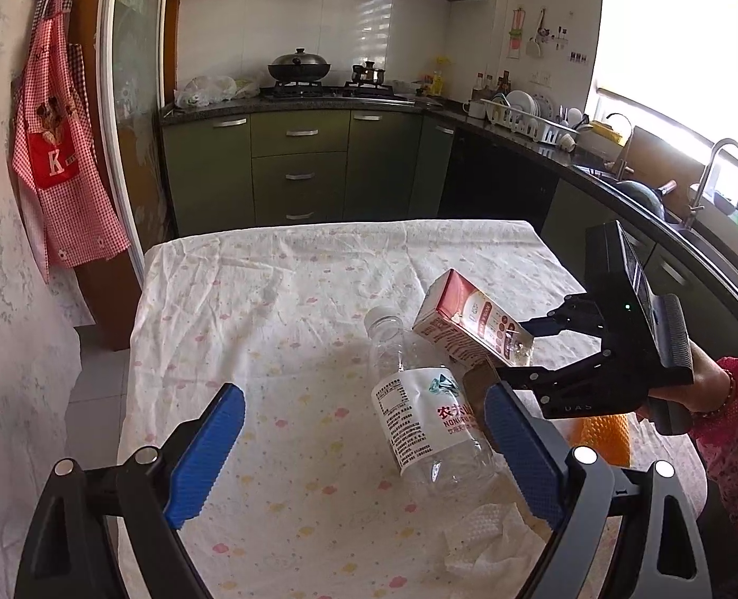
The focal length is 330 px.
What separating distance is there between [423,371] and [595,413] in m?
0.133

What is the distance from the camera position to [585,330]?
0.248 meters

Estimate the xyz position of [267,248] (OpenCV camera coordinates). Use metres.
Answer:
(-0.126, -0.064, 0.390)

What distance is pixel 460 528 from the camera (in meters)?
0.181

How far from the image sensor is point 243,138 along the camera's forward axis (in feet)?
4.037

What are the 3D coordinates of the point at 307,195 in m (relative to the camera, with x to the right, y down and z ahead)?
(-0.300, -0.516, 1.534)

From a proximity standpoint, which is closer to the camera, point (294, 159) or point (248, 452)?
point (248, 452)

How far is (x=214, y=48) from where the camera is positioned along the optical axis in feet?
4.045

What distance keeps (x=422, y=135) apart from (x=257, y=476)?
66.59 inches

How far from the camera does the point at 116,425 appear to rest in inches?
30.86

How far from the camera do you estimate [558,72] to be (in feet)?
3.763

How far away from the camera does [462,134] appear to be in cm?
126.3

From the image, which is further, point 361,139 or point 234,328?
point 361,139

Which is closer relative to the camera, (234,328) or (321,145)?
(234,328)

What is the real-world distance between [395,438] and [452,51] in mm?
2318

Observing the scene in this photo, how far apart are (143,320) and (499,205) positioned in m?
1.242

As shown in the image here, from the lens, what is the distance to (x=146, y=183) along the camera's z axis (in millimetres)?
938

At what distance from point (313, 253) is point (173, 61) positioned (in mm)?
1714

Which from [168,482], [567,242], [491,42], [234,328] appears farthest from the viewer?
[491,42]

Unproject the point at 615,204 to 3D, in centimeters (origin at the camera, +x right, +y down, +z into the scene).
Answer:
(71.7, -27.7, 71.6)

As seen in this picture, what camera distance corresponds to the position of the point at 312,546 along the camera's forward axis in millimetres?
168

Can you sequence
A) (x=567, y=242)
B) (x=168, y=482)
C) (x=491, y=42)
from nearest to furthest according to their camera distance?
(x=168, y=482)
(x=567, y=242)
(x=491, y=42)

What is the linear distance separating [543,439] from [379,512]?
16.8 centimetres
